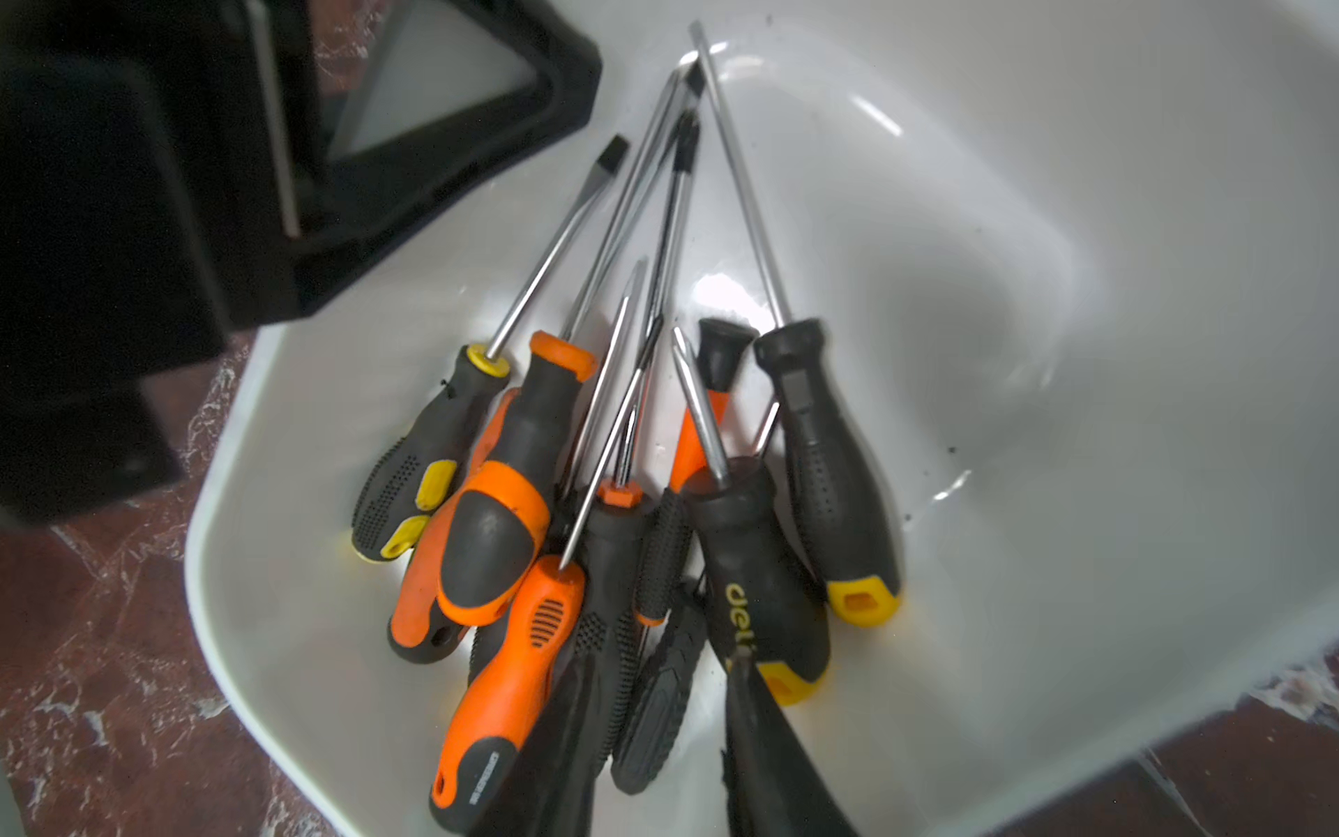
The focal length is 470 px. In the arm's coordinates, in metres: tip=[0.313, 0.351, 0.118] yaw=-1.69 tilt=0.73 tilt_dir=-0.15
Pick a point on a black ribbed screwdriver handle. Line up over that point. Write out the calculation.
Black ribbed screwdriver handle: at (660, 710)
Going straight down, the gripper lands at: (655, 630)
Gap right in the picture ≈ 0.003 m
Gap up in the picture ≈ -0.023 m
Picture right, in the arm's axes = (cos(yaw), sin(yaw)) = (cos(-1.69), sin(-1.69)) = (-0.119, -0.993)
Picture up, in the arm's axes = (-sin(yaw), cos(yaw)) = (0.993, -0.119)
Move = gap right * picture right + gap up * picture up = 0.003 * (-0.119, -0.993) + (-0.023) * (0.993, -0.119) = (-0.023, 0.000) m
New position = tip + move = (0.313, 0.351) + (-0.023, 0.000) = (0.290, 0.351) m
Distance to move = sqrt((-0.023)^2 + 0.000^2) = 0.023 m
Lined up before the move (within 0.02 m)? 0.023 >= 0.02, so no
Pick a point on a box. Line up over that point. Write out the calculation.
Box: at (1013, 363)
Going straight down, the gripper lands at: (655, 630)
Gap right in the picture ≈ 0.090 m
Gap up in the picture ≈ 0.068 m
Picture right, in the arm's axes = (cos(yaw), sin(yaw)) = (cos(-1.69), sin(-1.69)) = (-0.119, -0.993)
Picture up, in the arm's axes = (-sin(yaw), cos(yaw)) = (0.993, -0.119)
Move = gap right * picture right + gap up * picture up = 0.090 * (-0.119, -0.993) + 0.068 * (0.993, -0.119) = (0.057, -0.097) m
New position = tip + move = (0.313, 0.351) + (0.057, -0.097) = (0.370, 0.254) m
Distance to move = sqrt(0.057^2 + (-0.097)^2) = 0.113 m
Lined up before the move (within 0.02 m)? 0.113 >= 0.02, so no
